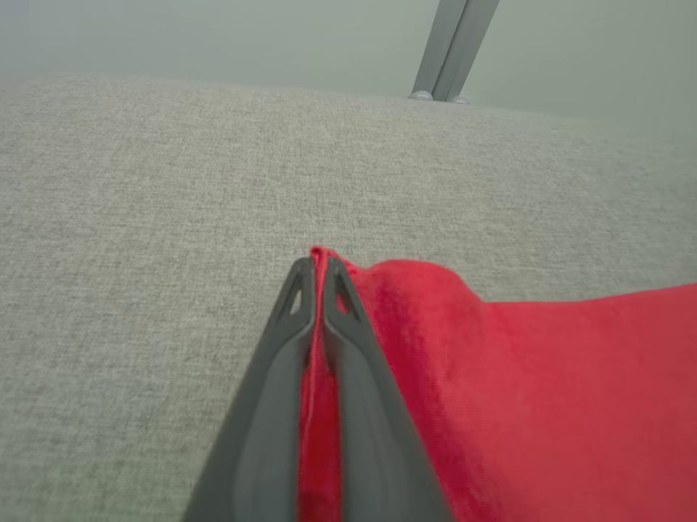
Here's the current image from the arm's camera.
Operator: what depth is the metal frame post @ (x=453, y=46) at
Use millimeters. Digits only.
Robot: 482
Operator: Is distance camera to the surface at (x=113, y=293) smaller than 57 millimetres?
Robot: Nope.
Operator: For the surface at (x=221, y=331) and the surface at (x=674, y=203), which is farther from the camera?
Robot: surface at (x=674, y=203)
